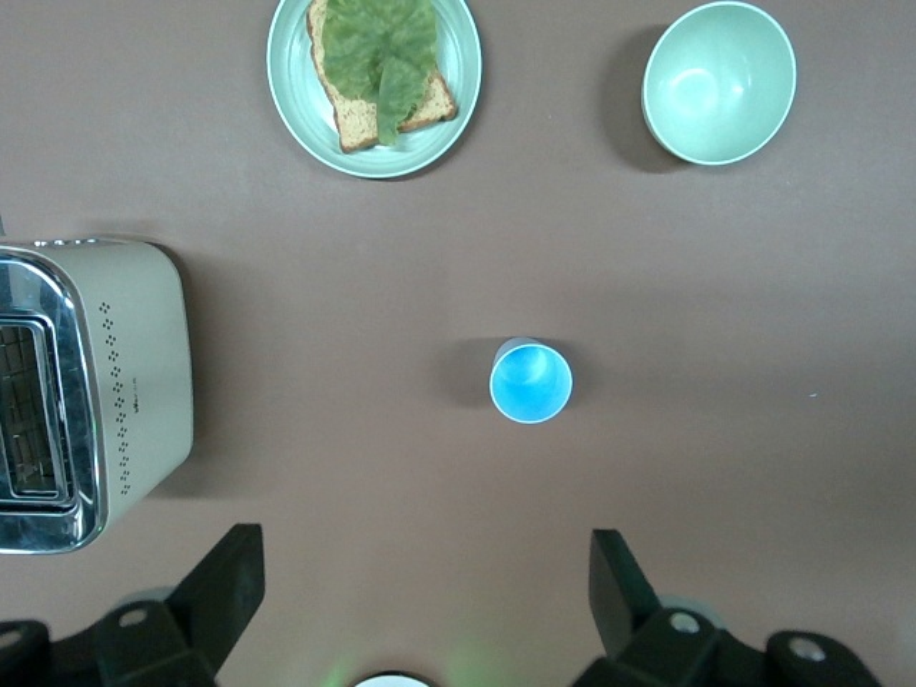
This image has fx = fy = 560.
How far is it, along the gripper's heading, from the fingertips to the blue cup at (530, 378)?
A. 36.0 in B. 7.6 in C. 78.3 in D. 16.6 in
D. 16.6 in
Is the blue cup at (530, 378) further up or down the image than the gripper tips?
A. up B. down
A. up
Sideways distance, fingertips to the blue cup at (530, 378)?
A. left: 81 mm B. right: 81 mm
B. right: 81 mm
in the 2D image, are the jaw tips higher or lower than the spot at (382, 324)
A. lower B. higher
A. lower
